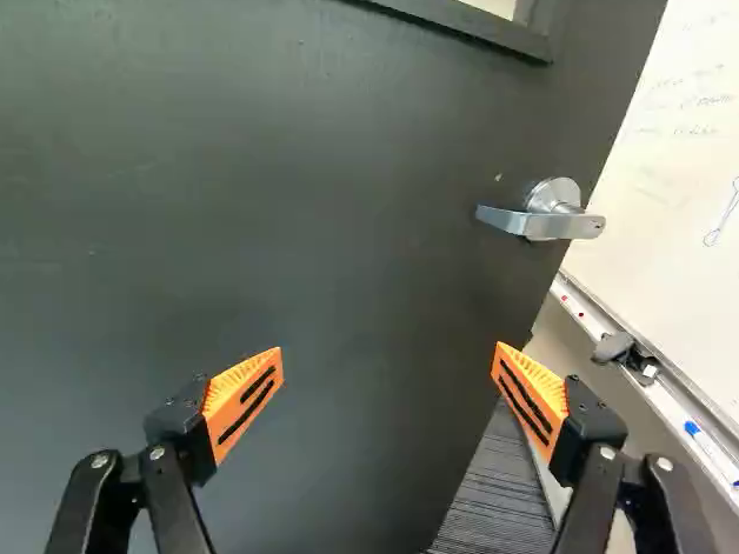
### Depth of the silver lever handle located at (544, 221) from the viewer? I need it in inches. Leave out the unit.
11.3

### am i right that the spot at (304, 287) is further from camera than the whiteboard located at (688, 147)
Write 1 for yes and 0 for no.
0

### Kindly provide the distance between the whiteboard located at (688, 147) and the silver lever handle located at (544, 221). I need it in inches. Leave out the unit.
28.0

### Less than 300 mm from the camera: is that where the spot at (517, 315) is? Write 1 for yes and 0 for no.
0

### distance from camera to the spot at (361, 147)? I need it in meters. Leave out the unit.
0.272

